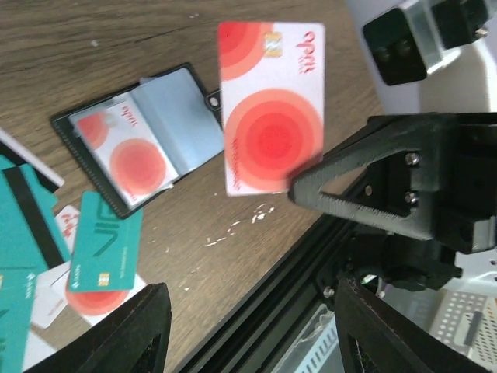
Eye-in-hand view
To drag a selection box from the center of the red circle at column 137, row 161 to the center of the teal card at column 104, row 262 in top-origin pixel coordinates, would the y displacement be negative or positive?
positive

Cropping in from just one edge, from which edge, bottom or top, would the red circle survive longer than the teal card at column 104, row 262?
bottom

